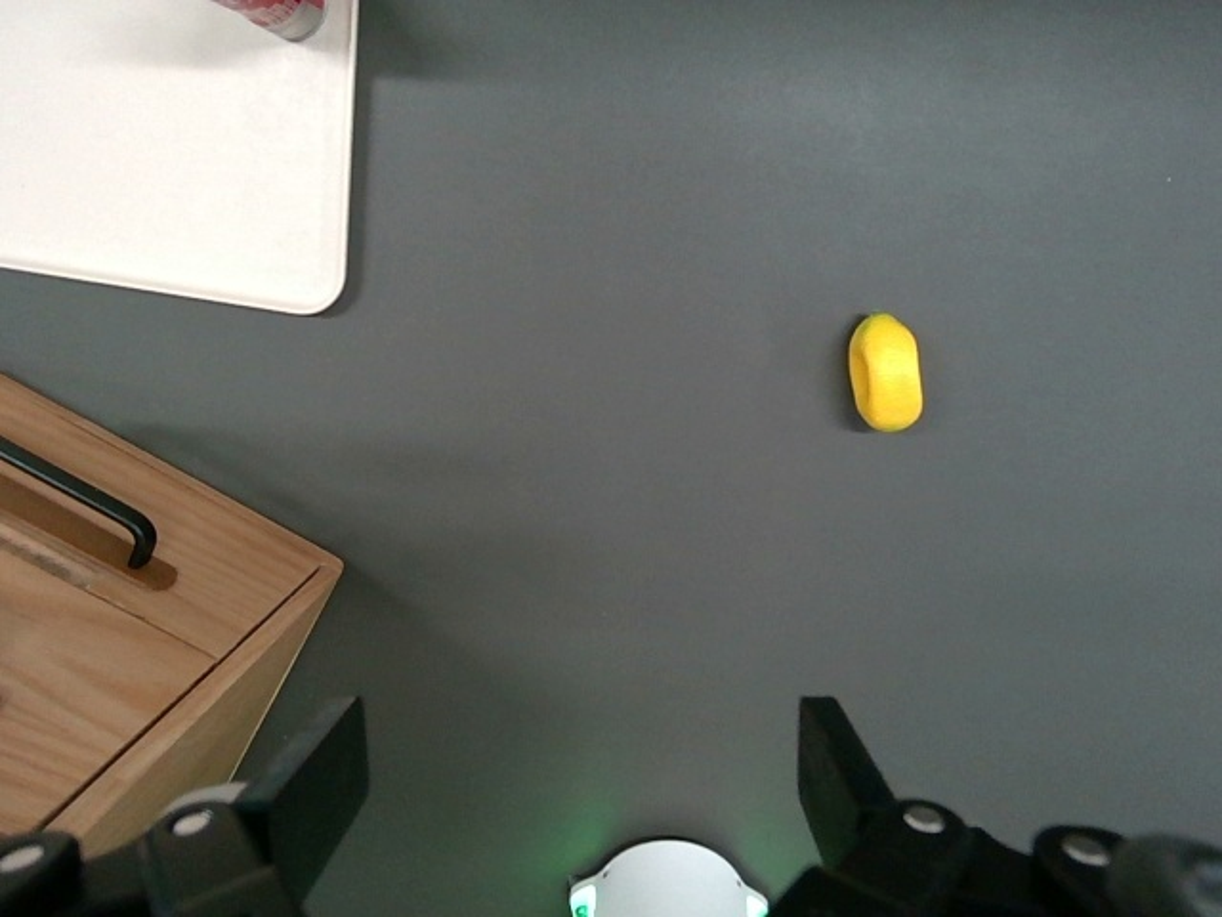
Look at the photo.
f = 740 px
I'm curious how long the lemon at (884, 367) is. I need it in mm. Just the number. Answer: 82
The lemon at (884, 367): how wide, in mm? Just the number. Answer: 46
